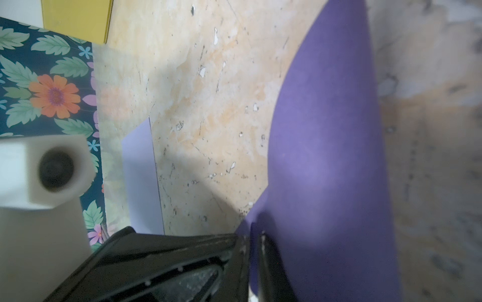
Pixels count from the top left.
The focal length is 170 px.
Operator: Estimate how much forward motion is left before the fingertips draw level with the lilac paper at column 138, row 148. Answer in a sentence.
Robot: Along the gripper's pointing direction, the lilac paper at column 138, row 148 lies ahead of the fingertips by 0.150 m.
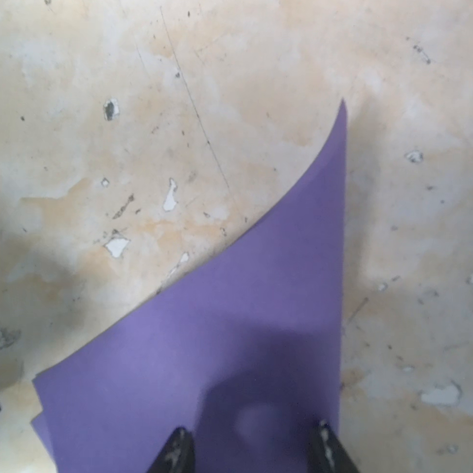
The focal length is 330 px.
Operator: Estimate how much forward motion is left before the fingertips draw level with the purple paper sheet at column 219, row 360. Answer in a sentence.
Robot: Along the gripper's pointing direction, the purple paper sheet at column 219, row 360 lies ahead of the fingertips by 0.014 m.
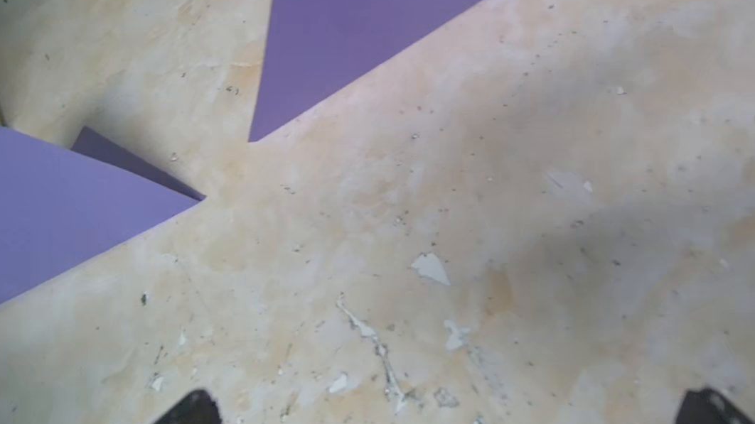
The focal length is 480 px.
Operator: Estimate how much forward motion is left before the fingertips draw level with the purple paper at column 49, row 206. Answer in a sentence.
Robot: Along the gripper's pointing direction, the purple paper at column 49, row 206 lies ahead of the fingertips by 0.172 m.
